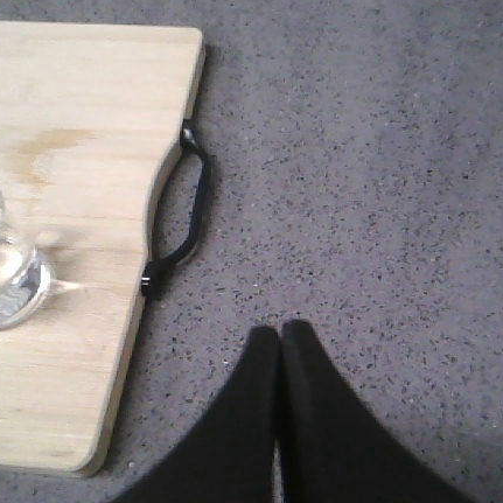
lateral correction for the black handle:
0.061 m to the left
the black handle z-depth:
0.282 m
